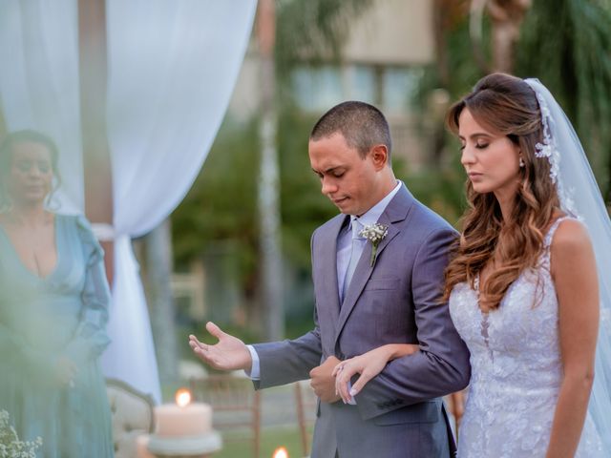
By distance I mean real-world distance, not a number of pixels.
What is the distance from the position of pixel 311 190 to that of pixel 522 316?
15.4m

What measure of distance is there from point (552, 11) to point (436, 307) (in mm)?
8765

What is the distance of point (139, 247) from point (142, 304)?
13341 mm

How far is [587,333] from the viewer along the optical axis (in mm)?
2205

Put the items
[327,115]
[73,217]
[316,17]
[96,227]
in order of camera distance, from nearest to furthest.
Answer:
[327,115] < [73,217] < [96,227] < [316,17]

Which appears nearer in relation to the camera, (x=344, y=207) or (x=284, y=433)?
(x=344, y=207)

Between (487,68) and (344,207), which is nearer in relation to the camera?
(344,207)

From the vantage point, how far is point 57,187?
378 cm

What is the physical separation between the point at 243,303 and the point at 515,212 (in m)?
17.3

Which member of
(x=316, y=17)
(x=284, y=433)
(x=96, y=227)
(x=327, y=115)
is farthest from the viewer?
(x=316, y=17)

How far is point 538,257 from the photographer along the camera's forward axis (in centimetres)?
228

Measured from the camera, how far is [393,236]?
2557mm

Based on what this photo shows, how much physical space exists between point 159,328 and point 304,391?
2240mm

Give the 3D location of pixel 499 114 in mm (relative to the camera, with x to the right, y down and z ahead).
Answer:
(462, -271, 2336)

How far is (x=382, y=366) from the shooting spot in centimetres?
240

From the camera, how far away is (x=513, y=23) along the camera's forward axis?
9820 mm

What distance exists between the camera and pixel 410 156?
65.5 feet

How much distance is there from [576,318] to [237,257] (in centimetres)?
1620

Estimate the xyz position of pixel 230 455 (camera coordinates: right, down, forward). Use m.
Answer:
(-0.58, 1.75, 7.57)

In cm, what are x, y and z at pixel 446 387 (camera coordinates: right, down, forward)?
(34, 39, 240)

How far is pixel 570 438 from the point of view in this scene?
2.23 meters

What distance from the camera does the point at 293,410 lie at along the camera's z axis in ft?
34.7

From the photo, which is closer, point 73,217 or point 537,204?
point 537,204
